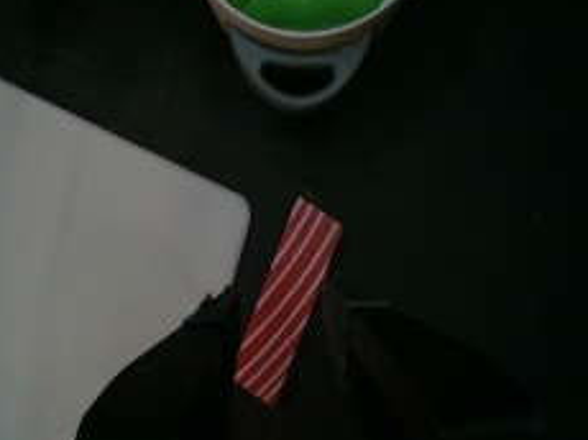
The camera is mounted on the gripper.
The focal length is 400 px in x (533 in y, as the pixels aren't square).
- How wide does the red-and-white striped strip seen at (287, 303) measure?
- 2.5 cm
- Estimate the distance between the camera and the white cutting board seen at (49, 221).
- 21.7 cm
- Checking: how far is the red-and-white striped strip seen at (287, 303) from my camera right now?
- 20.0 cm
